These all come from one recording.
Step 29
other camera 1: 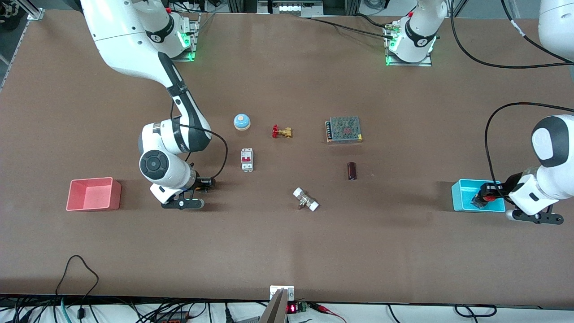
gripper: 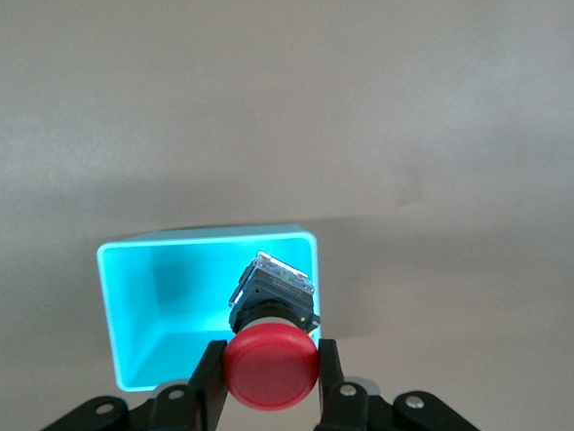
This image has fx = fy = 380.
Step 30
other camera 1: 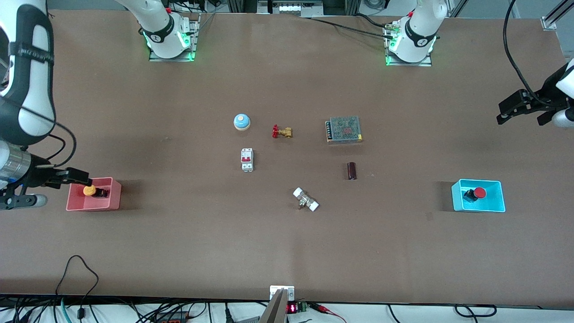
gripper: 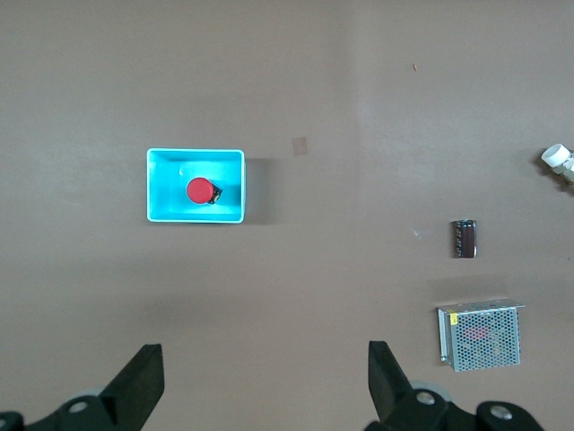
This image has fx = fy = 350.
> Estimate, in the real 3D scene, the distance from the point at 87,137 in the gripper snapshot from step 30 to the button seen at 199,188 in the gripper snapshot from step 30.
9.4 in.
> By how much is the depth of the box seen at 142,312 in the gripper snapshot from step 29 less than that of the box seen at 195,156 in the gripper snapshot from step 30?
9.3 in.
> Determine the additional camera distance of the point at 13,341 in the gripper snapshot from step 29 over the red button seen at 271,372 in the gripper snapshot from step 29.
7.6 in.
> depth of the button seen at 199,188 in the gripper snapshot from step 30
19.9 in.
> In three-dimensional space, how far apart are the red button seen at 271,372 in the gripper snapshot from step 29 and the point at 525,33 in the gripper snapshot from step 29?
12.5 in.
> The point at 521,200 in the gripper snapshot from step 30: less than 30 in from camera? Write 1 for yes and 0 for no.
1
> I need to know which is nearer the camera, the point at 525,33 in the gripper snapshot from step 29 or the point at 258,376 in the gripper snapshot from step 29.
The point at 258,376 in the gripper snapshot from step 29.
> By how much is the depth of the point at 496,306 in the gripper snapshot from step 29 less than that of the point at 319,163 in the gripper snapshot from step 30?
9.9 in.
